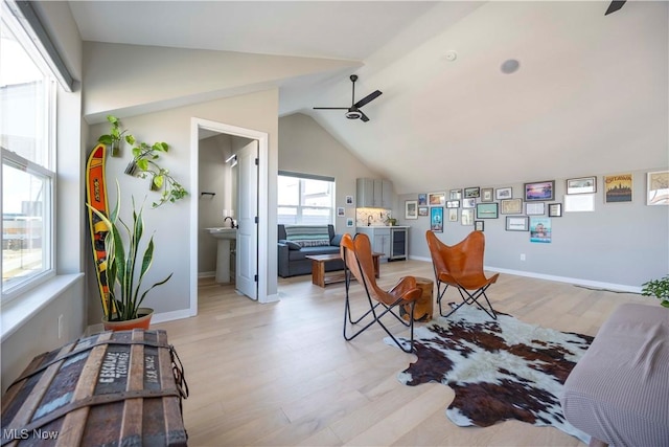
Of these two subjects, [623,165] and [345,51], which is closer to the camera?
[345,51]

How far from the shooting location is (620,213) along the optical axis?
4.08 meters

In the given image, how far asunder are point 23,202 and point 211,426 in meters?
1.68

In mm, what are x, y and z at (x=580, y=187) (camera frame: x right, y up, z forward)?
(4206, 607, 4457)

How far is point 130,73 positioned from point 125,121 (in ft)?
1.38

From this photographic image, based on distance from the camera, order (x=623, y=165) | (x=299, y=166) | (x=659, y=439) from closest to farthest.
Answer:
(x=659, y=439), (x=623, y=165), (x=299, y=166)

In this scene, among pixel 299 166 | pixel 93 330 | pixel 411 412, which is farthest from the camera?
pixel 299 166

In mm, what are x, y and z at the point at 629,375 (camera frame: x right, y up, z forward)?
(1140, -585, 1007)

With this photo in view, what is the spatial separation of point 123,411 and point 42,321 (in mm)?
1165

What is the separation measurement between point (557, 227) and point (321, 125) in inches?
205

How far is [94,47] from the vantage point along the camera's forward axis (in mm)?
2158

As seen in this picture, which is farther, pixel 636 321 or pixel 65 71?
pixel 65 71

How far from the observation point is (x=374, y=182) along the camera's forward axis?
22.8 ft

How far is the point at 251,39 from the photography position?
2.55m

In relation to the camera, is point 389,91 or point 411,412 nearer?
point 411,412

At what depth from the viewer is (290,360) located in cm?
193

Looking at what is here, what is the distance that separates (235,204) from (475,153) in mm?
4694

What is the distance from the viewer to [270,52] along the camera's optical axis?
2.88 metres

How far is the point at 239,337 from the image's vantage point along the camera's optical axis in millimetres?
2293

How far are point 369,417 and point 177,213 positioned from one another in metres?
2.49

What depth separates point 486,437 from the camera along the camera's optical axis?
1.26 metres

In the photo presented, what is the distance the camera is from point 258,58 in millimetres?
2863

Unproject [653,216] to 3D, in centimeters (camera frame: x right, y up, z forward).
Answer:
(464, 11, 379)
